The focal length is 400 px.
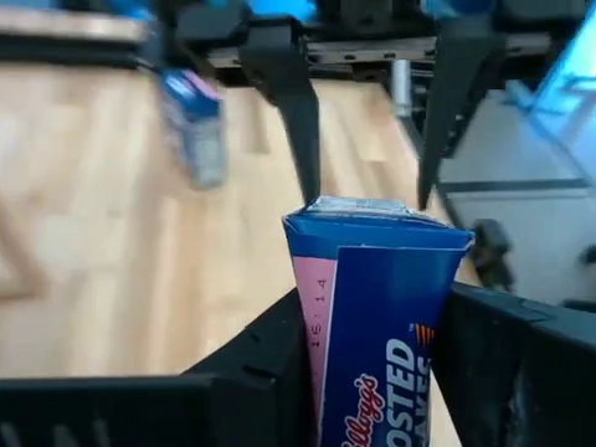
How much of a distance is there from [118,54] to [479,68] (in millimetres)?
678

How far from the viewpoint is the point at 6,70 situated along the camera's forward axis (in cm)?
65.0

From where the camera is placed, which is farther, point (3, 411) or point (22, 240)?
point (22, 240)

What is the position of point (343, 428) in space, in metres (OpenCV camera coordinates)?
(0.009, 0.041, 0.079)

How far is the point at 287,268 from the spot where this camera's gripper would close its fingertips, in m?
0.36

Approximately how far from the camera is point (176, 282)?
1.425ft

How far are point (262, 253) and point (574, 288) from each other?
165.7cm

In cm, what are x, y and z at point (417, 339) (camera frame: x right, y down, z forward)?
(2.4, 2.3, 7.8)

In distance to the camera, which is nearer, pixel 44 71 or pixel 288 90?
pixel 288 90

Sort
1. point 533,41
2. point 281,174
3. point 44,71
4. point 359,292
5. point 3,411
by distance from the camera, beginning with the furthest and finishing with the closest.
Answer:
point 44,71 → point 281,174 → point 533,41 → point 359,292 → point 3,411

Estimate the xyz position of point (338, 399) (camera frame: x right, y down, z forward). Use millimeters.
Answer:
(8, 35, 79)

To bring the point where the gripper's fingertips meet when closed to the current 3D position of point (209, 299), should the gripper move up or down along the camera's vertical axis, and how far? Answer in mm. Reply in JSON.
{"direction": "down", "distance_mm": 59}

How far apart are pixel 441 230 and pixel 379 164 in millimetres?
550

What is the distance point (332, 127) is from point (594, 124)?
277.1cm

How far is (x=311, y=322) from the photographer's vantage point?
0.08 m

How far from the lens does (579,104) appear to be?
2725 mm

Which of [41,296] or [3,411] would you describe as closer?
[3,411]

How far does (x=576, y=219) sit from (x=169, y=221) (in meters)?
2.09

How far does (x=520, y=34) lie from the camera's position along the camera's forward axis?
0.590 feet

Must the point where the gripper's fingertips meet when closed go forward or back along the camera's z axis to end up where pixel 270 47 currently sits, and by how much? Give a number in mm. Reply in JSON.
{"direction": "forward", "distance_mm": 86}

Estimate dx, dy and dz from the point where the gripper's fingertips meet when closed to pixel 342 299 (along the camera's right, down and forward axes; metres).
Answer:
(-0.010, -0.005, -0.031)

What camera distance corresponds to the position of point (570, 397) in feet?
0.14

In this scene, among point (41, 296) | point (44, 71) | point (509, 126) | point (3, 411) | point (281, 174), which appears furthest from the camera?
point (509, 126)

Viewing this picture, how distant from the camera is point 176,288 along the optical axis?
1.411 feet

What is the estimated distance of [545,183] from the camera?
6.782 feet

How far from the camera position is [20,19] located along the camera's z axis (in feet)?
2.42

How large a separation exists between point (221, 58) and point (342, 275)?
17.6 centimetres
